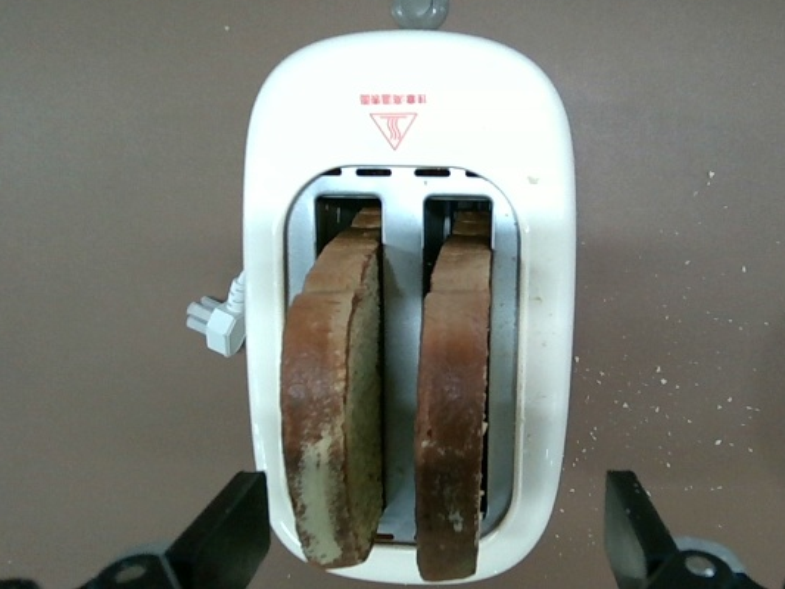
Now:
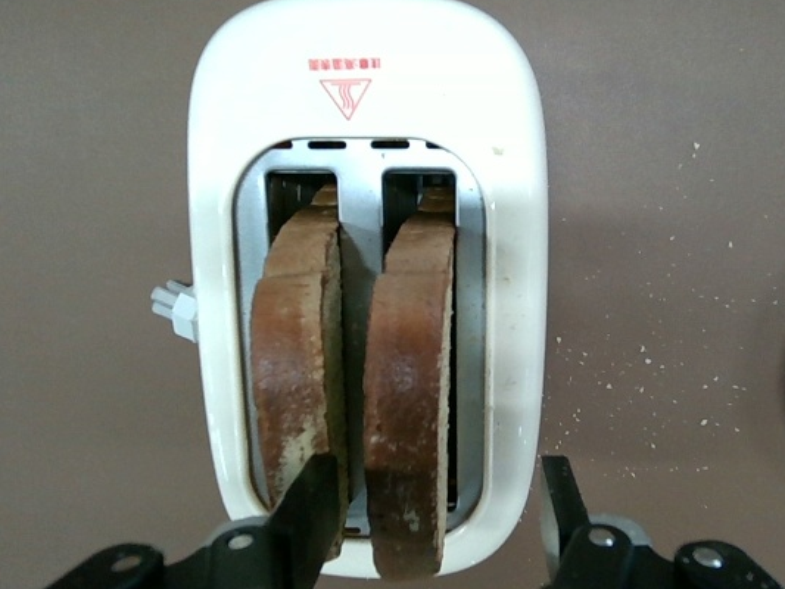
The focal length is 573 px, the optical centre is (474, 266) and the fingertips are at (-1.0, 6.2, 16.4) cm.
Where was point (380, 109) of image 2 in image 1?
[425, 140]
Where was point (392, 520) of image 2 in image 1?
[438, 520]
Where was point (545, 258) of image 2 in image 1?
[573, 280]
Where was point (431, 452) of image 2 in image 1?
[476, 456]
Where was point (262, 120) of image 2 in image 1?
[315, 148]
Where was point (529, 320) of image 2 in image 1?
[559, 338]
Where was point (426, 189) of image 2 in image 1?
[457, 213]
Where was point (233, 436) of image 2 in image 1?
[277, 446]
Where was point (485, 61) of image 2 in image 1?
[522, 98]
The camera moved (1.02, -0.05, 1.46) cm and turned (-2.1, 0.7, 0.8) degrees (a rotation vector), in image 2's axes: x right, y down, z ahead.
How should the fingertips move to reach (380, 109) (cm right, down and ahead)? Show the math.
Match in image 1: (425, 140)
Lens distortion: small
Without the rotation = (425, 140) rotated by (2.1, -0.7, -0.8) degrees = (416, 118)
Parallax in x = 416 - 380 = 36 px
Pixels from centre = 416 - 474 = -58 px
Depth = (focal length * move right - pixels from centre * move ahead) / parallax = (573 * 1.02 - (-58) * 1.46) / 36 = (584.46 - (-84.68)) / 36 = 669.14 / 36 = 18.6 cm
Right of the camera = (x - centre x) * depth / focal length = (380 - 474) * 18.6 / 573 = -3.1 cm
Down from the camera = (y - centre y) * depth / focal length = (109 - 266) * 18.6 / 573 = -5.1 cm
From the fingertips = (right, down, depth) - fingertips = (-3.1, -5.1, 18.6) - (-1.0, 6.2, 16.4) = (-2.1, -11.3, 2.2) cm
Between the fingers? no
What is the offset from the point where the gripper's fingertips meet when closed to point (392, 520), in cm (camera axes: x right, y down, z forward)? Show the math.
Match in image 1: (438, 520)
Lens distortion: small
Without the rotation = (438, 520) rotated by (2.1, -0.7, -0.8) degrees = (435, 496)
Parallax in x = 435 - 392 = 43 px
Pixels from centre = 435 - 474 = -39 px
Depth = (focal length * move right - pixels from centre * move ahead) / parallax = (573 * 1.02 - (-39) * 1.46) / 43 = (584.46 - (-56.94)) / 43 = 641.4 / 43 = 14.9 cm
Right of the camera = (x - centre x) * depth / focal length = (392 - 474) * 14.9 / 573 = -2.1 cm
Down from the camera = (y - centre y) * depth / focal length = (520 - 266) * 14.9 / 573 = 6.6 cm
From the fingertips = (right, down, depth) - fingertips = (-2.1, 6.6, 14.9) - (-1.0, 6.2, 16.4) = (-1.1, 0.4, -1.5) cm
Between the fingers? yes
